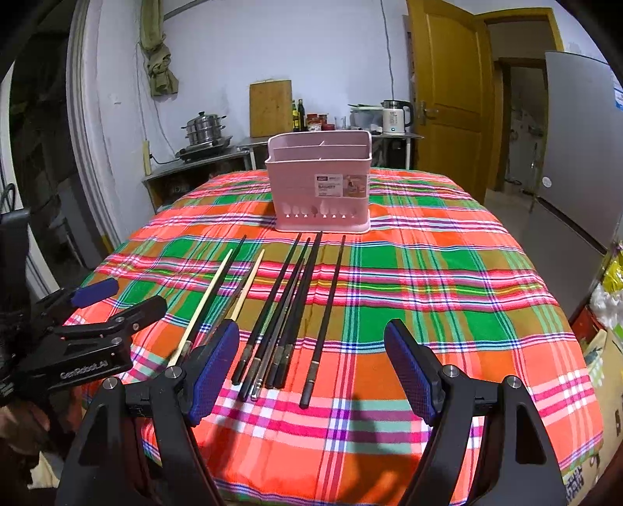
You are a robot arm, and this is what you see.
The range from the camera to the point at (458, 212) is 0.4 metres.
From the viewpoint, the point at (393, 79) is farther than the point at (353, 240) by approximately 1.1 metres.
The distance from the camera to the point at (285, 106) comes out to 1.5 metres.
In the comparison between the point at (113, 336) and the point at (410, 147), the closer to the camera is the point at (113, 336).
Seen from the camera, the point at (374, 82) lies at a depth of 1.4 metres.
